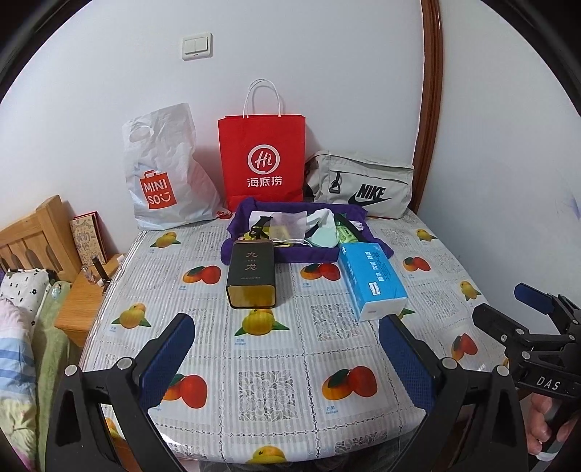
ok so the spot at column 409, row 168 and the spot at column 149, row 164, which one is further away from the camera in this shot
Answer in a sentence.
It would be the spot at column 409, row 168.
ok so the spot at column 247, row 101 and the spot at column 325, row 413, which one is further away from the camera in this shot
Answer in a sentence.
It would be the spot at column 247, row 101.
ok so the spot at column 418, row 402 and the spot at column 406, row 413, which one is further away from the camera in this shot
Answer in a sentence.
It would be the spot at column 406, row 413.
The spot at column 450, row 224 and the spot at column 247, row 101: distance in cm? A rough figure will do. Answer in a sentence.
I'd say 79cm.
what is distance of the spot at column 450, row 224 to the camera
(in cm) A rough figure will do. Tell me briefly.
65cm or so.
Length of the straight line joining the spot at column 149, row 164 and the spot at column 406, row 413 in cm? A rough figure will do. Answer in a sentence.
It comes to 68cm.
